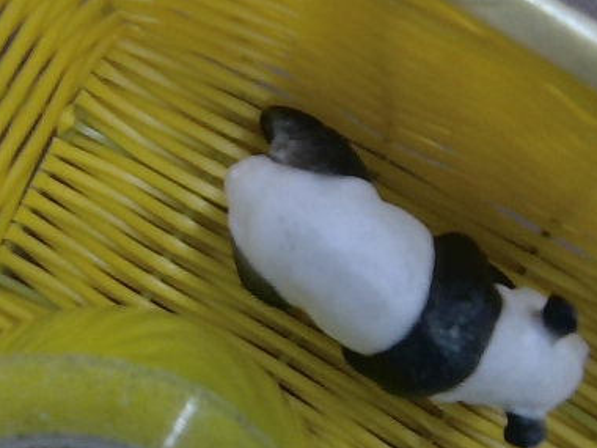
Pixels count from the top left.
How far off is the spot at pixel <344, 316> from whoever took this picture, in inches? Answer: 6 inches
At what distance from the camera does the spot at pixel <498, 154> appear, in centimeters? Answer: 15 centimeters
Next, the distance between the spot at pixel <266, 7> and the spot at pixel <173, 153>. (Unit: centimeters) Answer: 5 centimeters
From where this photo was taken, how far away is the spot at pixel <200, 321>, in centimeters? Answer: 17 centimeters
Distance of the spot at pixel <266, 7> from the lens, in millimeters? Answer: 139 millimeters
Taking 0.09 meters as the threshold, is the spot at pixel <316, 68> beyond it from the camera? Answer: yes
